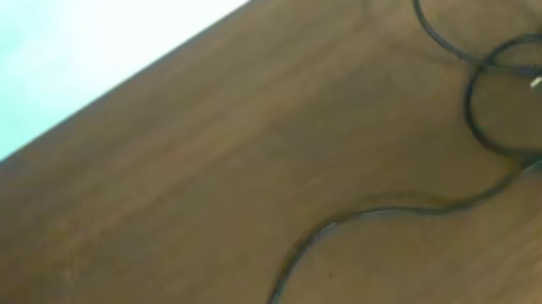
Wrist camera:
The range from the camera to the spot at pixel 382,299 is 21.3 inches.
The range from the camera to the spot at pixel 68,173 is 28.9 inches.
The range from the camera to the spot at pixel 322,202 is 23.7 inches.
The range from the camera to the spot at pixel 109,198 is 27.5 inches.
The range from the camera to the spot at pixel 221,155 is 26.2 inches.
